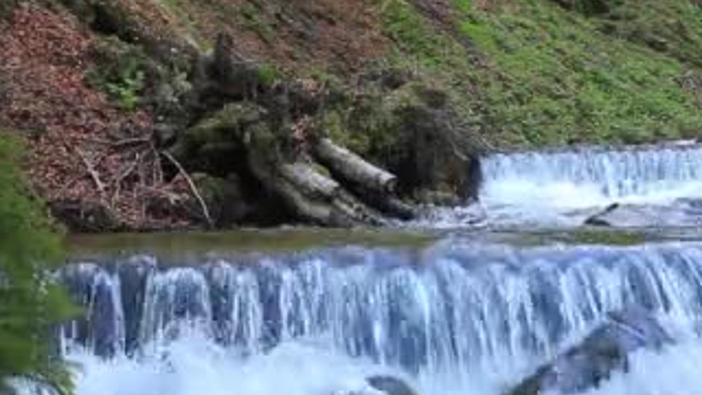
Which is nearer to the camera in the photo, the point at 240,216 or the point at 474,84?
the point at 240,216

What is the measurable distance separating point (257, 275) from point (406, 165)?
250 inches

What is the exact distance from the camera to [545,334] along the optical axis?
7243mm

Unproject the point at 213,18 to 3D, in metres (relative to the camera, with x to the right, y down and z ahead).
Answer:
(-1.85, -2.43, 15.53)

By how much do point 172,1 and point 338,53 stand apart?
3195 millimetres

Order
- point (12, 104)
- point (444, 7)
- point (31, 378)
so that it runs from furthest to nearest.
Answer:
1. point (444, 7)
2. point (12, 104)
3. point (31, 378)

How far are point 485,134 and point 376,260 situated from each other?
1060 centimetres

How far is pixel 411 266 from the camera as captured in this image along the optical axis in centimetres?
765

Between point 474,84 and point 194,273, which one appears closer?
point 194,273

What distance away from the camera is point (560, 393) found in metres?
6.85

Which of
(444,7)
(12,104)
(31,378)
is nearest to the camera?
(31,378)

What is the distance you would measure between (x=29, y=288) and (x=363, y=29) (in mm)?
15619

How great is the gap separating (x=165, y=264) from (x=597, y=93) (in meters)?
15.5

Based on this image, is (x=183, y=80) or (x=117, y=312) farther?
(x=183, y=80)

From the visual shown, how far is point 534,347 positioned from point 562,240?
1.97m

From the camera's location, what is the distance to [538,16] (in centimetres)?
2454

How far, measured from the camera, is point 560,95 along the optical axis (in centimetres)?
2061

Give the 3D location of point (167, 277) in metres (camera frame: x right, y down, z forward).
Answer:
(-1.16, 0.51, 7.28)

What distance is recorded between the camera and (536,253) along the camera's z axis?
7.97 metres

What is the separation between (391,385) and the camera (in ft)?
22.1

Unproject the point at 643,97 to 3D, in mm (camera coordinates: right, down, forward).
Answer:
(5891, -2020, 22080)

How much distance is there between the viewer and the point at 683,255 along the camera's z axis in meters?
7.83

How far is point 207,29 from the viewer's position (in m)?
14.9
